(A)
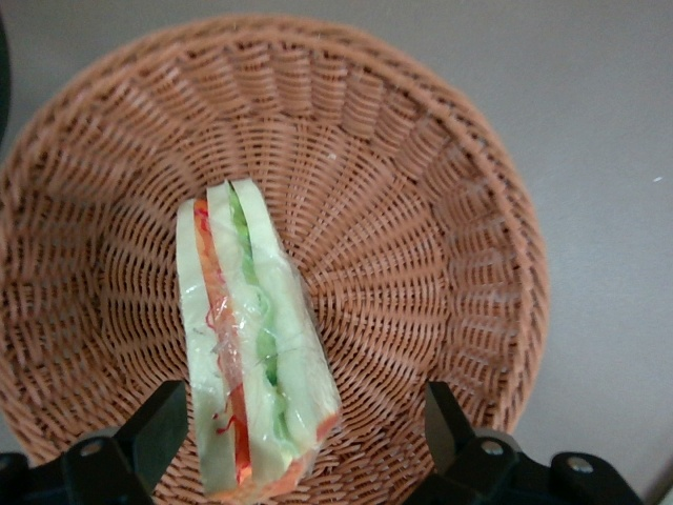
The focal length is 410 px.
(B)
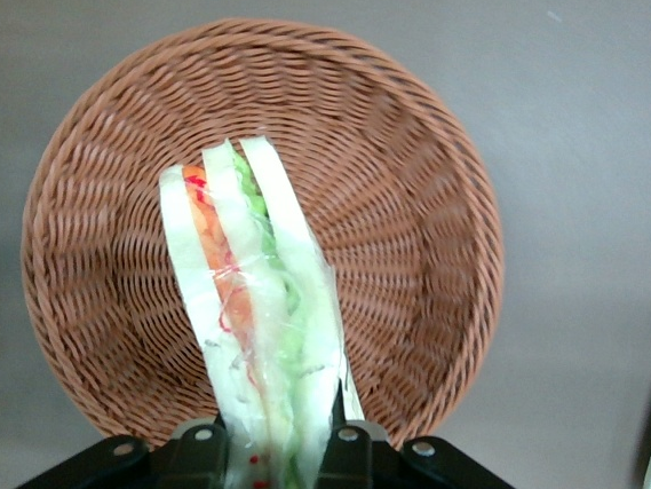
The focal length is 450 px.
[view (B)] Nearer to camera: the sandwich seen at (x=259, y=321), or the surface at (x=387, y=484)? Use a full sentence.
Of the two, the sandwich seen at (x=259, y=321) and the surface at (x=387, y=484), the one nearest the camera is the surface at (x=387, y=484).
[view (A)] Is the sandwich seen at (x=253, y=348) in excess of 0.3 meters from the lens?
nope
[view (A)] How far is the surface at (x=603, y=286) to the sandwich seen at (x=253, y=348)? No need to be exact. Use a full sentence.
The direct distance between the surface at (x=603, y=286) and the sandwich seen at (x=253, y=348) works out to 0.24 meters.
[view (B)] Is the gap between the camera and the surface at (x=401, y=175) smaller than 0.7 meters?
yep
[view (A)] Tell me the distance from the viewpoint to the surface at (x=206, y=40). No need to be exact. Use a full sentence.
The surface at (x=206, y=40) sits 0.19 meters from the camera.
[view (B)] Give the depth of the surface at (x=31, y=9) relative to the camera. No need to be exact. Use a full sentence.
The range from the camera to the surface at (x=31, y=9) is 0.30 meters.
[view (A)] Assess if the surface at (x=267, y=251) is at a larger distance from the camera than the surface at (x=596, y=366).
nope
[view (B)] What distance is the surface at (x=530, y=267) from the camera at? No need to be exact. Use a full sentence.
Seen from the camera, the surface at (x=530, y=267) lies at a depth of 0.32 meters.
